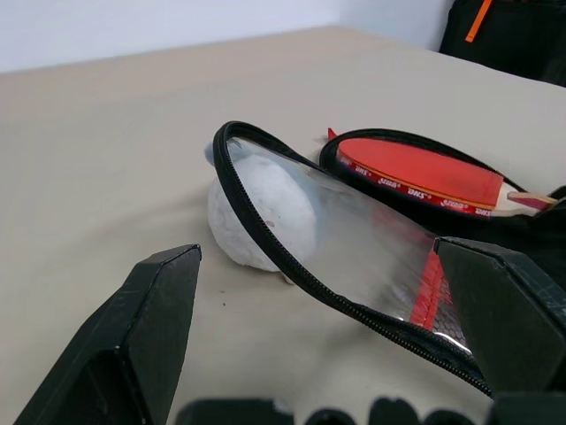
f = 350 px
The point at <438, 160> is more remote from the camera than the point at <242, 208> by 15.2 cm.
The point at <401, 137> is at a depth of 32.7 cm.
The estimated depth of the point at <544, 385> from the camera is 6.2 cm.
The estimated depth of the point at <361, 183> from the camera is 27.0 cm.
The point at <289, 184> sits 18.5 cm from the camera.
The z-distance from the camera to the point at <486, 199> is 22.8 cm.
